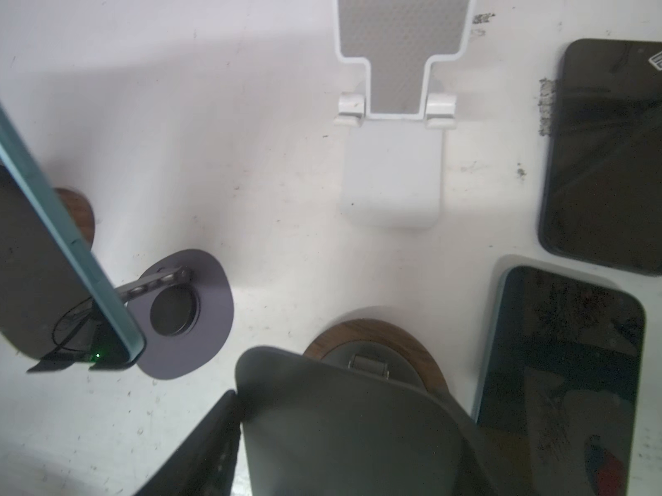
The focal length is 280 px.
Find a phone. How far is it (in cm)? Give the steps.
Pixel: (613, 215)
Edges: (610, 266), (620, 40)
Size in pixels = √((620 - 610)² + (266 - 40)²) = 226 px
Real size ≈ 14.8 cm
Depth = focal length × real size / size in pixels = 280 × 14.8 / 226 = 18.3 cm
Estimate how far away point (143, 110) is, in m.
0.26
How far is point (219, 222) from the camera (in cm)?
21.6
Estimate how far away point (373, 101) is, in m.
0.16
